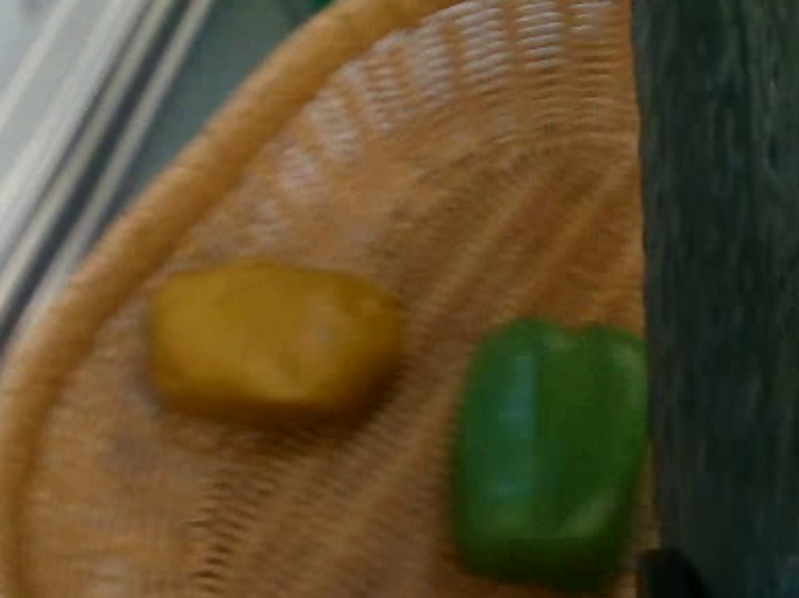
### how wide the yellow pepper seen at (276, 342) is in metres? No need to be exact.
0.06 metres

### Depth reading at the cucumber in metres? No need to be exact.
0.17 metres

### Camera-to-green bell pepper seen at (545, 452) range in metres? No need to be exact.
0.38 metres

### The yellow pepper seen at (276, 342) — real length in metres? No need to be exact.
0.09 metres

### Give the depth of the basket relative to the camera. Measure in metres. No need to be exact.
0.44 metres

